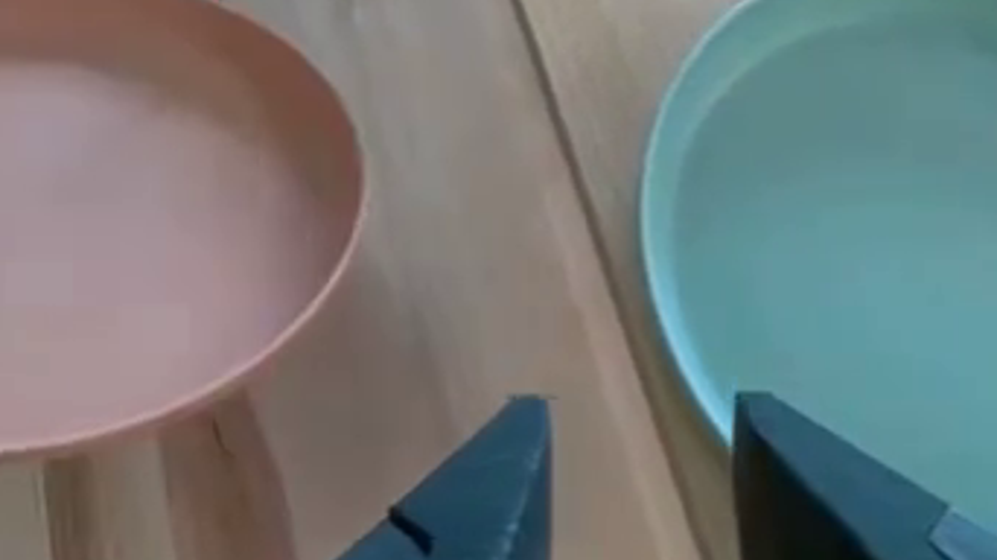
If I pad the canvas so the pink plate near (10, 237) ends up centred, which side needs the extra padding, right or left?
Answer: left
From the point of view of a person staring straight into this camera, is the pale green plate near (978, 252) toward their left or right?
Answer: left
